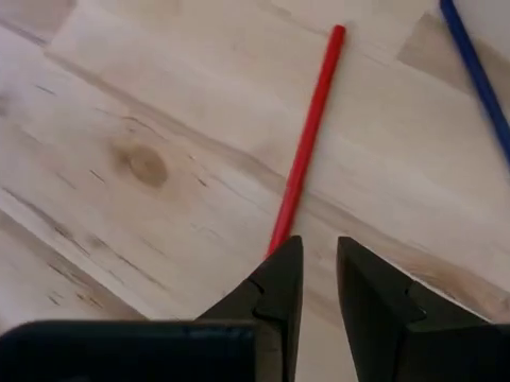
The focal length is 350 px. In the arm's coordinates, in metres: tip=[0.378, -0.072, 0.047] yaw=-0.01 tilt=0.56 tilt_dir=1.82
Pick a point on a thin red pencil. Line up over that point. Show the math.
Thin red pencil: pixel (304, 153)
Spot straight below the gripper: (334, 255)
Error right in the picture ≈ -0.014 m
Error up in the picture ≈ 0.051 m
Picture right, in the arm's axes = (cos(yaw), sin(yaw)) = (cos(-0.01), sin(-0.01)) = (1.000, -0.010)
Picture up, in the arm's axes = (-sin(yaw), cos(yaw)) = (0.010, 1.000)
Move = error right · picture right + error up · picture up = -0.014 · (1.000, -0.010) + 0.051 · (0.010, 1.000) = (-0.013, 0.051) m
Goal = tip + move = (0.378, -0.072) + (-0.013, 0.051) = (0.365, -0.021) m
Distance to move = √((-0.013)² + 0.051²) = 0.053 m
Lined up before the move (within 0.02 m)? 0.053 ≥ 0.02, so no
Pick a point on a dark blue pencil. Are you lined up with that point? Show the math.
Dark blue pencil: pixel (455, 24)
Spot straight below the gripper: (334, 255)
Error right in the picture ≈ 0.066 m
Error up in the picture ≈ 0.117 m
Picture right, in the arm's axes = (cos(yaw), sin(yaw)) = (cos(-0.01), sin(-0.01)) = (1.000, -0.010)
Picture up, in the arm's axes = (-sin(yaw), cos(yaw)) = (0.010, 1.000)
Move = error right · picture right + error up · picture up = 0.066 · (1.000, -0.010) + 0.117 · (0.010, 1.000) = (0.067, 0.116) m
Goal = tip + move = (0.378, -0.072) + (0.067, 0.116) = (0.445, 0.044) m
Distance to move = √(0.067² + 0.116²) = 0.134 m
Lined up (within 0.02 m)? 0.134 ≥ 0.02, so no
